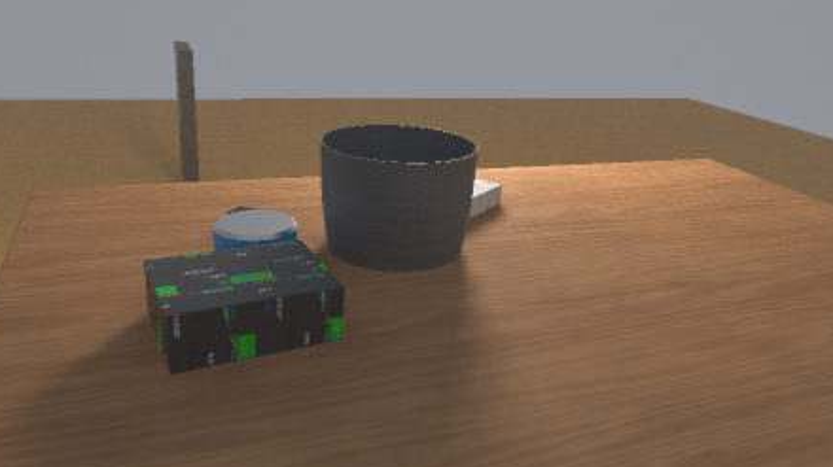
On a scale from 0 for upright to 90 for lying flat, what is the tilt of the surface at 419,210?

Approx. 3 degrees

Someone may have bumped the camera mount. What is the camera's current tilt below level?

Approx. 21 degrees

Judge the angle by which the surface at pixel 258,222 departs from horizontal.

Approx. 0 degrees

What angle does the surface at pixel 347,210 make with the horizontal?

Approx. 86 degrees

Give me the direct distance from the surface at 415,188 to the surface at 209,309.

Approx. 10 inches

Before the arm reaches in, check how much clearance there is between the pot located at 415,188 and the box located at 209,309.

Approx. 3 inches

